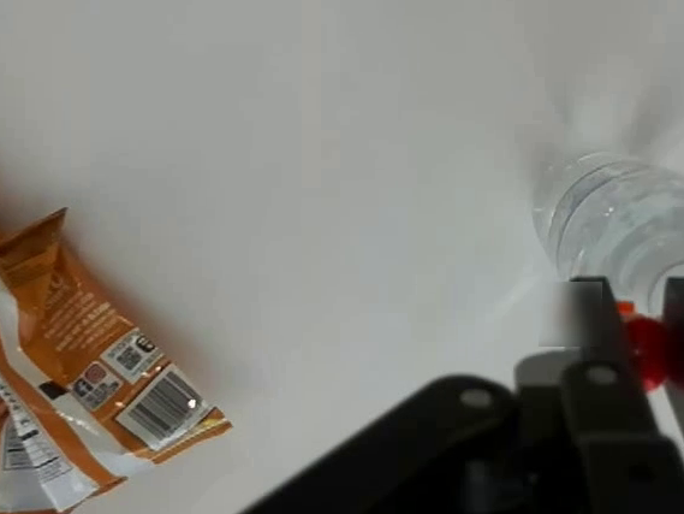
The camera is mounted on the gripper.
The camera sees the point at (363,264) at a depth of forty-six centimetres.
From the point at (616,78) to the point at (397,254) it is fourteen centimetres.
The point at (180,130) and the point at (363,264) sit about eleven centimetres from each other.
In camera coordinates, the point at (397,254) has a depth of forty-six centimetres.
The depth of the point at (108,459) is forty-three centimetres.
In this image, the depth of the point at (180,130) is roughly forty-six centimetres.
